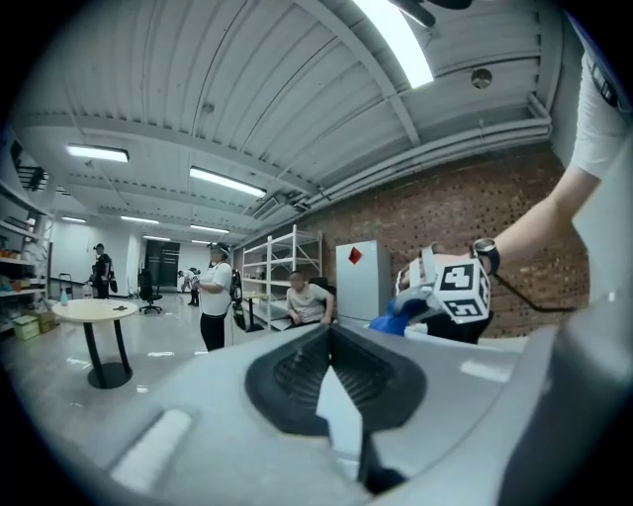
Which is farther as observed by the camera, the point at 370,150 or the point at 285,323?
the point at 285,323

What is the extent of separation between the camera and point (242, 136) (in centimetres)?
142.1

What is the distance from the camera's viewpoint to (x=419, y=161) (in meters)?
1.383

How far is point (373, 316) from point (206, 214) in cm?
453.7

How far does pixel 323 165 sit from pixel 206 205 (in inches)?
104.71

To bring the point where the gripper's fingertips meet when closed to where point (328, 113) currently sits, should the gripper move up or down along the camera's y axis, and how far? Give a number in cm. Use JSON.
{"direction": "up", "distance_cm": 144.0}

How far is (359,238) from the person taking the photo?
2145mm

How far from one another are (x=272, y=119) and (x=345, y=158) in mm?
1091

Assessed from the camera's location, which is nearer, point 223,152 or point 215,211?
point 223,152

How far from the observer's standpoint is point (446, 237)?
4.416ft

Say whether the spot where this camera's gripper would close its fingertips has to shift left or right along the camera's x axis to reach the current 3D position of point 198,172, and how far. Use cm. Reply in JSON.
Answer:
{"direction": "left", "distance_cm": 155.4}

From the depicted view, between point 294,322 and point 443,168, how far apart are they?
260.9cm

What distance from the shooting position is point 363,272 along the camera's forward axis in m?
1.421

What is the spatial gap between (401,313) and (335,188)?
205.5cm

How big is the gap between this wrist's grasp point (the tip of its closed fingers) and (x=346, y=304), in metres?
1.514

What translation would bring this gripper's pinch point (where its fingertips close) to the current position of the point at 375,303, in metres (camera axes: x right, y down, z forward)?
(0.496, 0.461, 1.186)

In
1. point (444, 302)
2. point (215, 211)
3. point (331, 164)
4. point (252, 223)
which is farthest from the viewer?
point (252, 223)

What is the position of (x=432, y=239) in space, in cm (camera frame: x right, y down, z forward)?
(125.6, -10.2, 145.5)

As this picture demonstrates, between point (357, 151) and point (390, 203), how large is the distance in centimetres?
81.7

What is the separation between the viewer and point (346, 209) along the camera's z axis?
236.2 cm

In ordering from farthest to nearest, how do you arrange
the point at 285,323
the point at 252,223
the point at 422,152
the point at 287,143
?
the point at 252,223 > the point at 285,323 > the point at 287,143 > the point at 422,152

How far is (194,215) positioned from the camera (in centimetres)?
346.1

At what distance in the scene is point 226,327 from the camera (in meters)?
2.481

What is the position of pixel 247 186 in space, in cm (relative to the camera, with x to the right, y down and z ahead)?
(-103.9, -88.8, 190.4)

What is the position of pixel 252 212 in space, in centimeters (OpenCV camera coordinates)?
(-168.9, -88.6, 344.8)

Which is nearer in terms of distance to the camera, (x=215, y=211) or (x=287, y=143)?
(x=287, y=143)

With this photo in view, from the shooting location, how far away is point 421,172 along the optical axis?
1.567 metres
